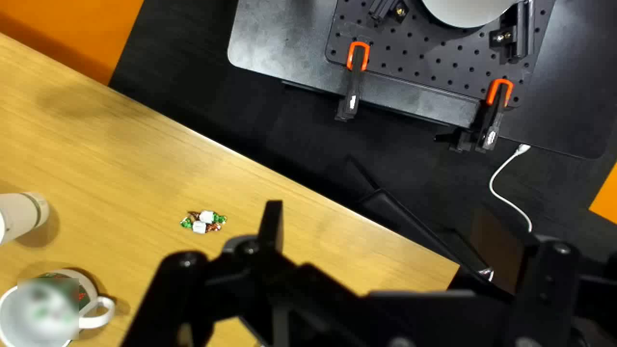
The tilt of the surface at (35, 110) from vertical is 90°.
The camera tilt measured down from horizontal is 83°.
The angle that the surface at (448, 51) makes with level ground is 3°.
